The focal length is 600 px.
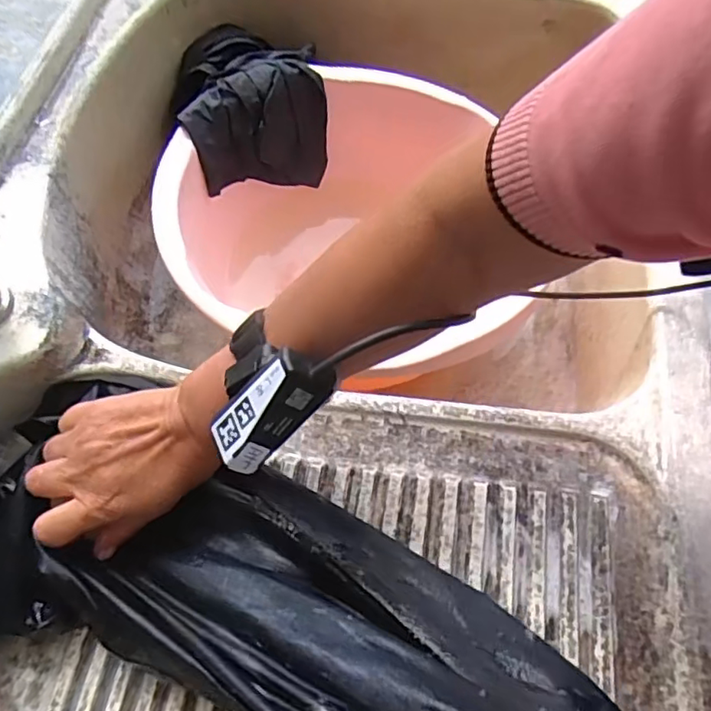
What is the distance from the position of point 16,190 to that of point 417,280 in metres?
0.356

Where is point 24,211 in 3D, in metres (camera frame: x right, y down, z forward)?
(-0.253, -0.110, 0.455)

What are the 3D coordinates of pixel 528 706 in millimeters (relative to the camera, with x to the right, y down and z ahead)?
(82, 166, 282)

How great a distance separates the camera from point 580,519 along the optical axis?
1.215ft

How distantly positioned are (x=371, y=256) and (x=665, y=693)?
0.933ft

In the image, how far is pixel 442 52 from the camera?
2.203 ft

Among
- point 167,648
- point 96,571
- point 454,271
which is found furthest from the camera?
point 96,571

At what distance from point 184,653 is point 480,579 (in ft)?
0.569

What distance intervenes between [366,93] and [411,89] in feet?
0.146

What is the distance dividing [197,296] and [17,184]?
0.560 ft

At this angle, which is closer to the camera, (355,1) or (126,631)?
(126,631)

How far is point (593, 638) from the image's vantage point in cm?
33.7

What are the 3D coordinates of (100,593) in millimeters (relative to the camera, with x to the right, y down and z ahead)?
(-147, 138, 345)

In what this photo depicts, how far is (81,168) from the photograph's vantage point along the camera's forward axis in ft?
1.693

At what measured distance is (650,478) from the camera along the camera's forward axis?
37.1cm

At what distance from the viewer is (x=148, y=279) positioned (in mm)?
612

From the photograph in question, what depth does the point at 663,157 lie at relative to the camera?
18.2 cm

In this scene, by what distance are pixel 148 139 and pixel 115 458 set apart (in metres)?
0.411

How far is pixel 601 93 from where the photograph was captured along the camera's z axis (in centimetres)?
19.3

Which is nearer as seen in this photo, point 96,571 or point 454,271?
point 454,271

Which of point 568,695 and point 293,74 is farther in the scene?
point 293,74

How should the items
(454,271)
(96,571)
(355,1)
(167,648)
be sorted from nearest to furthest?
(454,271), (167,648), (96,571), (355,1)

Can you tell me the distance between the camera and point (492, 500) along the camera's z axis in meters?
0.384
